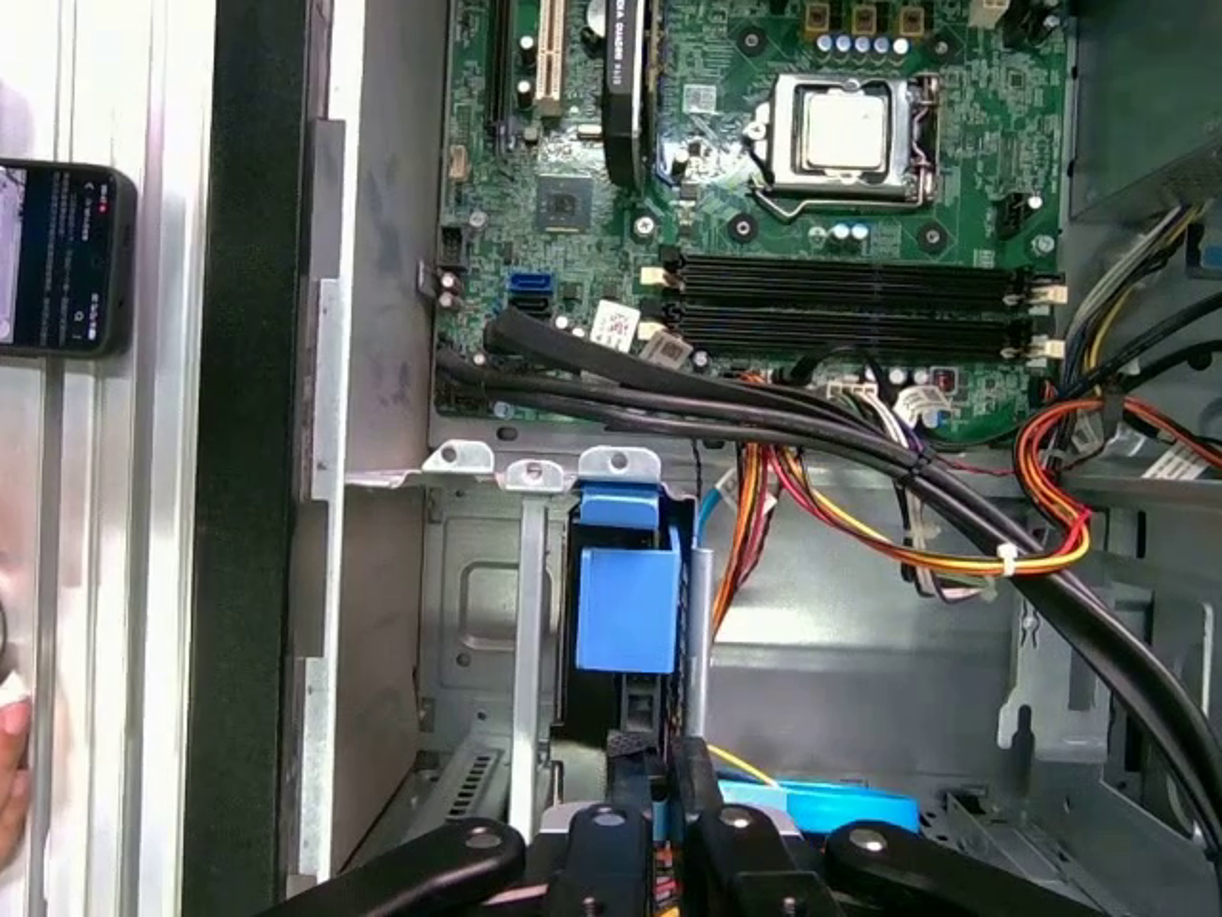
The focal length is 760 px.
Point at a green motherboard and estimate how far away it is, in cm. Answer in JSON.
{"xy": [531, 201], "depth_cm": 30.0}
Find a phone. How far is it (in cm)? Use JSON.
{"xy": [65, 211], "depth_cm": 30.9}
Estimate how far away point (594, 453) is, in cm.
15.9
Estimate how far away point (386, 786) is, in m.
0.257
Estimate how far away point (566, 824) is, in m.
0.113
